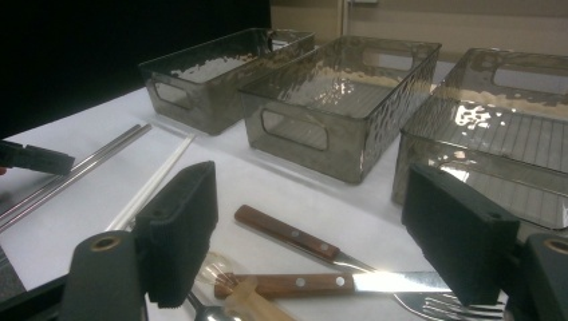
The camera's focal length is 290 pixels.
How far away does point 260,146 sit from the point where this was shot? 14 inches
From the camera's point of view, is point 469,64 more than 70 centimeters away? no
